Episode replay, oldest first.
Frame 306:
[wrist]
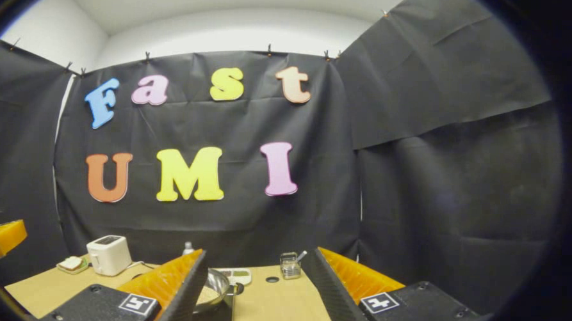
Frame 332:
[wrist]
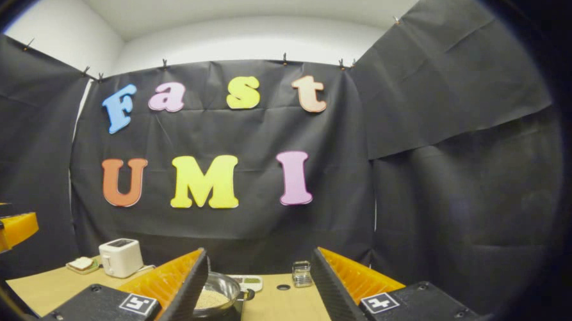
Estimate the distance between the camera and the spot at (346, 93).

124.0 centimeters

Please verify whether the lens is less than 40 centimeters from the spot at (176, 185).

No

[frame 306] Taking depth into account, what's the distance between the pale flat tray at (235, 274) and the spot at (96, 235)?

88.4 centimeters

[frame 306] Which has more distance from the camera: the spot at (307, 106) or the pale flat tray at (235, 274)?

The spot at (307, 106)

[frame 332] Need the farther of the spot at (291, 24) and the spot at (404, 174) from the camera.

The spot at (291, 24)

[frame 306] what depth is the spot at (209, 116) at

107.9 centimeters

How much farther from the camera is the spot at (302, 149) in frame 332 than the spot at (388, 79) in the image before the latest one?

29.5 centimeters

